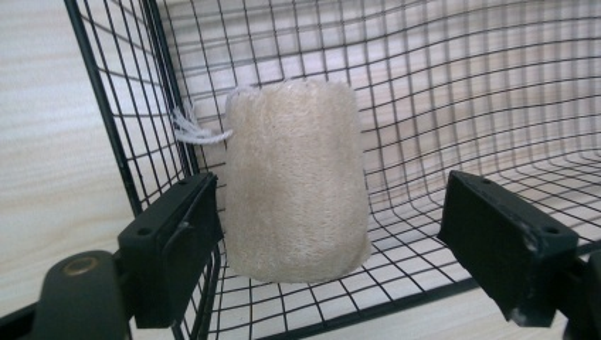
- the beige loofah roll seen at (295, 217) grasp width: 5.7cm.
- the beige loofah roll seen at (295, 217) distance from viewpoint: 11.6cm.
